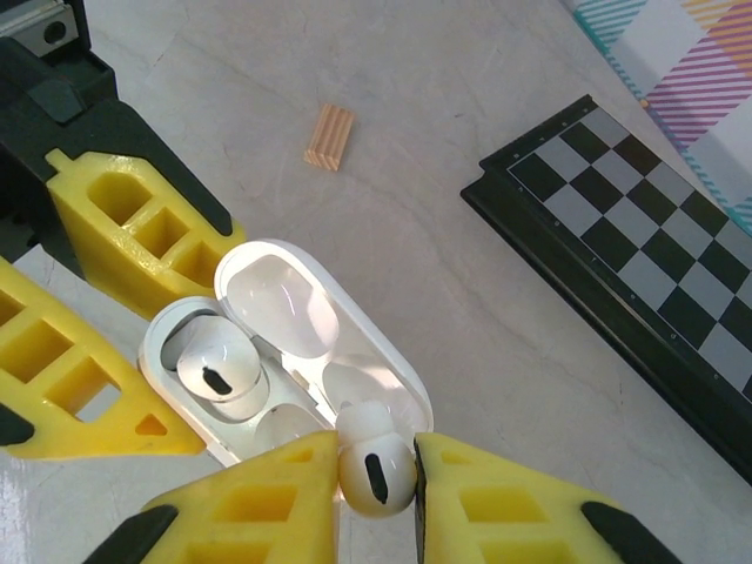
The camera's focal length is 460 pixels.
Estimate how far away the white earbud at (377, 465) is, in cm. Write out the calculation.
Physical span: about 2.1 cm
Edge pixels: (372, 400), (381, 516)
Apparent span = sqrt((381 - 372)^2 + (516 - 400)^2) = 116 px
Distance from the camera = focal length * physical span / apparent span = 460 * 2.1 / 116 = 8.3 cm
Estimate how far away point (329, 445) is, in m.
0.083
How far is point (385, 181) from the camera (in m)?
0.398
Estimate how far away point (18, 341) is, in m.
0.086
